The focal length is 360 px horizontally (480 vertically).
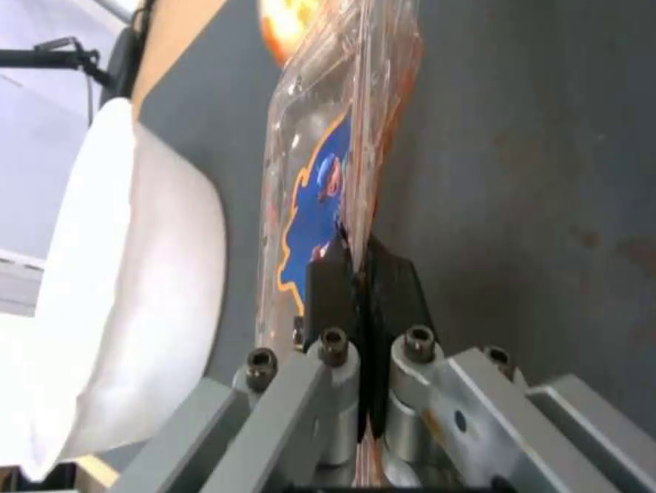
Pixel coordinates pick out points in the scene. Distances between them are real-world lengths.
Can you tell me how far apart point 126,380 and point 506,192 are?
23.0 centimetres

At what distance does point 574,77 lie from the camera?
141 mm

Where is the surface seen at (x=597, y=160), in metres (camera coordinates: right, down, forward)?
(0.096, -0.023, 0.130)

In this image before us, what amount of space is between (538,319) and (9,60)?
0.856m

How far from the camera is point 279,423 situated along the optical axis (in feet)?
0.217

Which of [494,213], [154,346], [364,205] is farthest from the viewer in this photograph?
[154,346]

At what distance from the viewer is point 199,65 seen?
41.6cm

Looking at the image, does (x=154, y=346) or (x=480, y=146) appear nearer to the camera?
(x=480, y=146)

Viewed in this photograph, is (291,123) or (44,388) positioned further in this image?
(44,388)

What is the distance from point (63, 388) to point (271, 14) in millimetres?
307

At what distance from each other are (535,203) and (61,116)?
119.3 centimetres

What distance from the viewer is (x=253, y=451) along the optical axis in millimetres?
61

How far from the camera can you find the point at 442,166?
171 millimetres

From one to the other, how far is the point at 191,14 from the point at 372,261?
47.5 centimetres

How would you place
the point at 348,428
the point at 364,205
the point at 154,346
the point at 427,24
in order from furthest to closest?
1. the point at 154,346
2. the point at 427,24
3. the point at 364,205
4. the point at 348,428

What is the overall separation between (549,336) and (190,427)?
0.399ft

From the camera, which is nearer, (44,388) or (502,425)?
(502,425)

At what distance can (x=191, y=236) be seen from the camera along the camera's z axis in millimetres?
259

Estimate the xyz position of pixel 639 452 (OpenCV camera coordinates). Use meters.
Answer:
(0.054, 0.027, 0.063)

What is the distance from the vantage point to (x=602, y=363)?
11.8 cm

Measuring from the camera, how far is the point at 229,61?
1.175 ft

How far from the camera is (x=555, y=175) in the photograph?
0.138 m

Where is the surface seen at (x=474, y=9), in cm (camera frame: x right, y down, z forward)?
(7.1, -8.6, 17.6)
